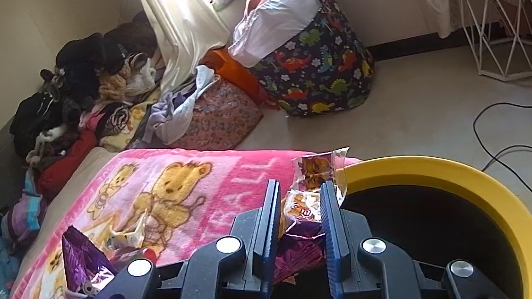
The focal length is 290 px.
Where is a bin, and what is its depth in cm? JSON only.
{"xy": [442, 209], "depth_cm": 23.3}
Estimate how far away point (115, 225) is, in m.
0.49
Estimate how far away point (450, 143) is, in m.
0.89
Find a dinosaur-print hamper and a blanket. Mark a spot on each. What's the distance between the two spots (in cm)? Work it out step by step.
Dinosaur-print hamper: pixel (321, 71), depth ≈ 121.7 cm
Blanket: pixel (188, 195), depth ≈ 43.4 cm
Offset in the image plane ≈ 42.1 cm
Depth offset = 121.7 − 43.4 = 78.3 cm
Distance = √(offset in the image plane² + depth offset²) = √(42.1² + 78.3²) = 88.9 cm
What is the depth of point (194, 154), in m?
0.57
